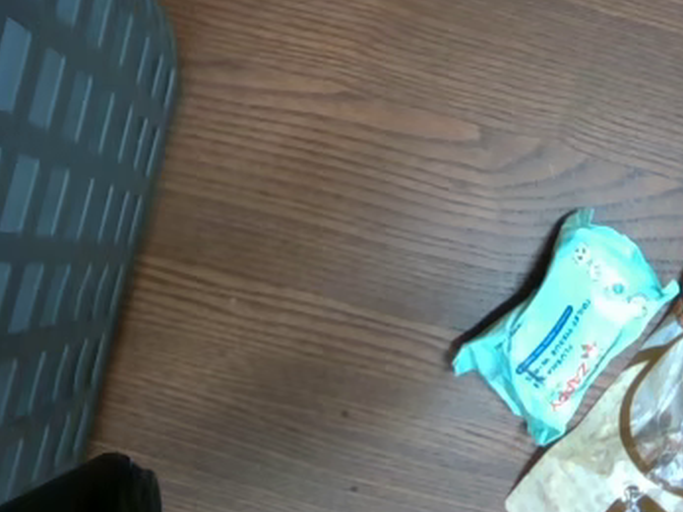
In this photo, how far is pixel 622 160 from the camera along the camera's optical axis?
0.369 meters

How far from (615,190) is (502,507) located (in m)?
0.203

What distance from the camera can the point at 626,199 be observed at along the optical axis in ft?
1.205

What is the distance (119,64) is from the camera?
0.290 m

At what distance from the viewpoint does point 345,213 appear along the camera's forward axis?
38.6 centimetres

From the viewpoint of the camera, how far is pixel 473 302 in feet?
1.230

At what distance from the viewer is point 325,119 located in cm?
39.0

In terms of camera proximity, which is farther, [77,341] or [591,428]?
[591,428]

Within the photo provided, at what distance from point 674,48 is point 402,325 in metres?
0.240

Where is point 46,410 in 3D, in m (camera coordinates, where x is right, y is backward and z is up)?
(-0.127, -0.302, -0.068)

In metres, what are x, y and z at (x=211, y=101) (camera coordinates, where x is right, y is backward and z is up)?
(-0.074, -0.397, 0.091)

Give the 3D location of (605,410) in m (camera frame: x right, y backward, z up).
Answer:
(0.155, -0.356, -0.092)

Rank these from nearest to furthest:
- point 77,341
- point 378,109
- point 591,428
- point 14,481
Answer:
point 14,481 → point 77,341 → point 591,428 → point 378,109

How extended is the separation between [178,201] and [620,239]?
259 millimetres

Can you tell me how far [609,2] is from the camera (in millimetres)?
374

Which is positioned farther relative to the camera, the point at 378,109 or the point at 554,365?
the point at 378,109

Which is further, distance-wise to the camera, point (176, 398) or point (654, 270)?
point (176, 398)

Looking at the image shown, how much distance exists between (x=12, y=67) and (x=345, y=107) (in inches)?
8.21

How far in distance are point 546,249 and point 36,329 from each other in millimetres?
262

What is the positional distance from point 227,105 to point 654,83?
259 millimetres

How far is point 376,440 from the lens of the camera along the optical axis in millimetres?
378

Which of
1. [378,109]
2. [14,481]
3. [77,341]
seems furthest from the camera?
[378,109]

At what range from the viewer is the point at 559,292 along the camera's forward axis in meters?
0.338
